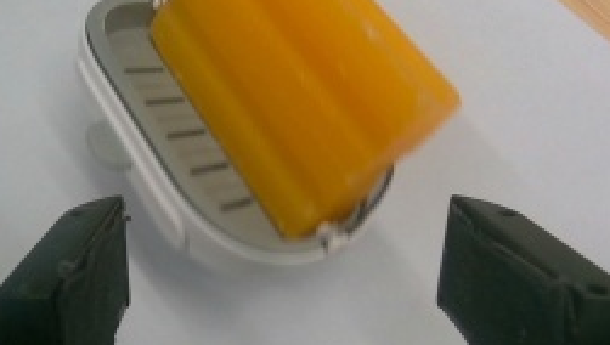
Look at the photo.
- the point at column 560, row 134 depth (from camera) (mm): 264
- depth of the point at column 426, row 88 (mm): 165
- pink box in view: False.
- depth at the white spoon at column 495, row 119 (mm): White spoon not visible.
